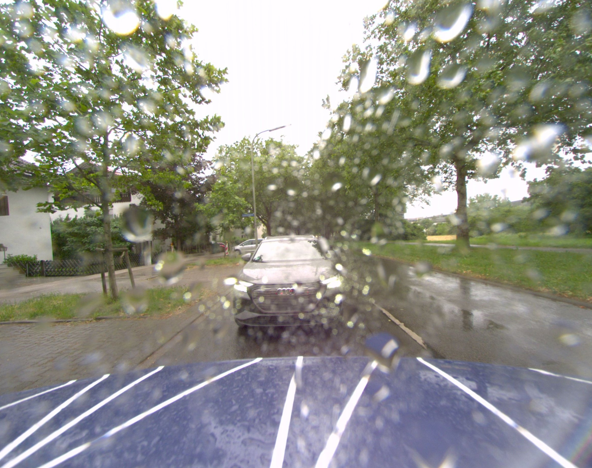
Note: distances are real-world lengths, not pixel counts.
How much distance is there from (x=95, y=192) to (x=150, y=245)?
21.1 meters

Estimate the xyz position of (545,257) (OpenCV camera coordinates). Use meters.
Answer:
(10.03, 0.95, 9.08)

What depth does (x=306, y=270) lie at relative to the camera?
12.5 feet

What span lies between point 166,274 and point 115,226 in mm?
6152

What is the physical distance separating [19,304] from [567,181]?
124ft

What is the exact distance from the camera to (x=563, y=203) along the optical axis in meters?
22.6

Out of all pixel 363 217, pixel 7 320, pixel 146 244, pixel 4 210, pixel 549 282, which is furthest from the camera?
pixel 363 217

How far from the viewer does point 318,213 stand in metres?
65.1

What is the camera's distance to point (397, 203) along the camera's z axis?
127 ft

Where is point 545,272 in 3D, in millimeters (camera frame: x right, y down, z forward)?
(7743, 1198, 7003)

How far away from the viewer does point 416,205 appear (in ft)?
92.2

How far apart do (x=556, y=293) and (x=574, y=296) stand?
293 millimetres

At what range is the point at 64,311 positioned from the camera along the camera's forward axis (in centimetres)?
573

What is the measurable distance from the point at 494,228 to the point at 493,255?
42296 millimetres

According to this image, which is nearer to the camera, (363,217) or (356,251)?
(356,251)

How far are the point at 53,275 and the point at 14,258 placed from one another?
2000mm

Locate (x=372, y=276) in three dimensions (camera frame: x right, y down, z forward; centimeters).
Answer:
(305, 170, 912)

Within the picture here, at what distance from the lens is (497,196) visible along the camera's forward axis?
6877 cm

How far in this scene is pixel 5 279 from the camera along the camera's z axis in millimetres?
11267

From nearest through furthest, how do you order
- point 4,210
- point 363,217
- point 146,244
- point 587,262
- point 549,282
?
point 549,282 → point 587,262 → point 4,210 → point 146,244 → point 363,217

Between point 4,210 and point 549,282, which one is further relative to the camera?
point 4,210

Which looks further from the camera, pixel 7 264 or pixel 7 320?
pixel 7 264

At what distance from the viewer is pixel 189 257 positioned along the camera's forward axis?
76.5ft
